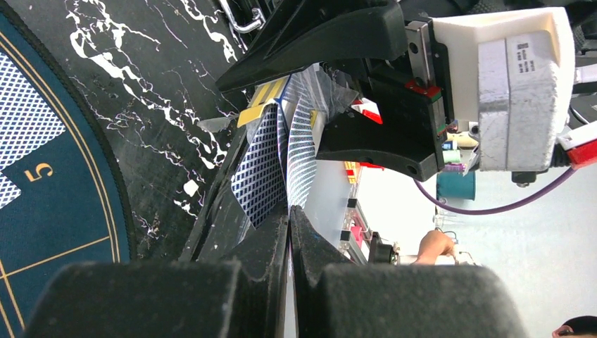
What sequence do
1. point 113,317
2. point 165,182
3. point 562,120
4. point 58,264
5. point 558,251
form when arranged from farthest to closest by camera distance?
1. point 558,251
2. point 165,182
3. point 58,264
4. point 562,120
5. point 113,317

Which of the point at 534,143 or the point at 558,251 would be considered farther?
the point at 558,251

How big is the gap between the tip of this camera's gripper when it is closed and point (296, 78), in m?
0.080

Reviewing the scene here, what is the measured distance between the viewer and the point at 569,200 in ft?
8.020

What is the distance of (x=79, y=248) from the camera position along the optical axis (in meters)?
0.251

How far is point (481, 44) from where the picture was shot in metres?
0.120

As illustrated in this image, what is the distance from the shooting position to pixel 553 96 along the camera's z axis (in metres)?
0.095

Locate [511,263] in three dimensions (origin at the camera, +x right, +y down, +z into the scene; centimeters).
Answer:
(168.8, 70.8, 232.1)

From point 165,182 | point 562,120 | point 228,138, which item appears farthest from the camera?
point 228,138

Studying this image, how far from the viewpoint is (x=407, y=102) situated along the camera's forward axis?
0.570ft

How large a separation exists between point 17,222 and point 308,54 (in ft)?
0.764

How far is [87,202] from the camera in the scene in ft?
0.841

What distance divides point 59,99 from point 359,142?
0.233 metres

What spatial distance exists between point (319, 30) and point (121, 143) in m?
0.227

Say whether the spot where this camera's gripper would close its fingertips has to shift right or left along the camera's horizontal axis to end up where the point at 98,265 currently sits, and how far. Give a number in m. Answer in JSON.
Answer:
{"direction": "left", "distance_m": 0.019}

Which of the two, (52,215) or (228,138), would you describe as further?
(228,138)

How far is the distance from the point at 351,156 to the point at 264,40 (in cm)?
9.7

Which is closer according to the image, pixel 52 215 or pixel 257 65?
pixel 257 65

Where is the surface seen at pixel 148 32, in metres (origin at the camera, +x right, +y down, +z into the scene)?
(-0.148, -0.144, 0.311)

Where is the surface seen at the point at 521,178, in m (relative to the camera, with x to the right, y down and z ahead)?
(0.099, 0.003, 0.131)

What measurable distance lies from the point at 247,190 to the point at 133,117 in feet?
0.723

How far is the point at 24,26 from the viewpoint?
217 mm

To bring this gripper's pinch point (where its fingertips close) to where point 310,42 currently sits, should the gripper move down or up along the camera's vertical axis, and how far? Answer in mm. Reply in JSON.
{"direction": "up", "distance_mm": 84}

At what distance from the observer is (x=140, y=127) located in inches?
12.00

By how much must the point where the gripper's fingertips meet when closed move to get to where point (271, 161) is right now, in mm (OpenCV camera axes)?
(-8, -23, 4)

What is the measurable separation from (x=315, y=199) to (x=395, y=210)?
86.9 centimetres

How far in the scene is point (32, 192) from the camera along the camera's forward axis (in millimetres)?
222
